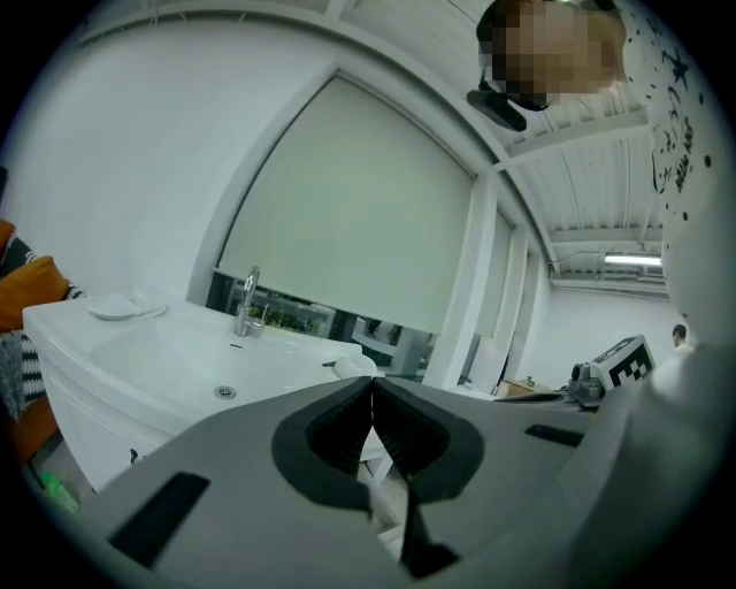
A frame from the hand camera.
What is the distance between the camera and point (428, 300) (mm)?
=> 1249 millimeters
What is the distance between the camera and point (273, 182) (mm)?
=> 727 millimeters
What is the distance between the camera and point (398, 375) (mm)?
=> 1576 millimeters
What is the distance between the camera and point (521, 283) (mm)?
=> 1739 millimeters
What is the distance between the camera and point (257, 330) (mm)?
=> 573 millimeters
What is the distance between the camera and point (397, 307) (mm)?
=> 1126 millimeters
